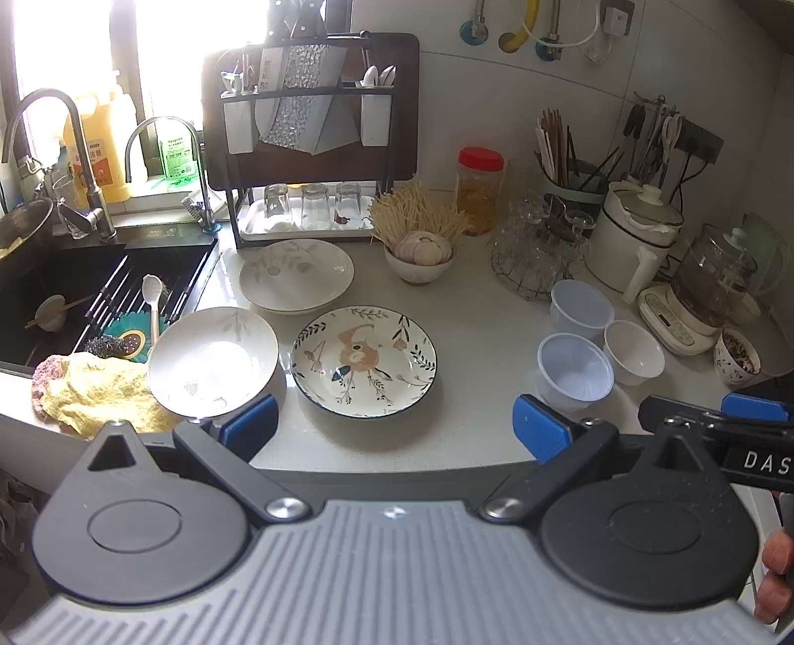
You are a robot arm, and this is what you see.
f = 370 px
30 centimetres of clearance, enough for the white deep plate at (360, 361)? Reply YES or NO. YES
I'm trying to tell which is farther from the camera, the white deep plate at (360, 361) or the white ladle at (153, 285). white ladle
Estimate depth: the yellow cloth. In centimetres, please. 38.2
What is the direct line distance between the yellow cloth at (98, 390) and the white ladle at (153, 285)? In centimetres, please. 30.5
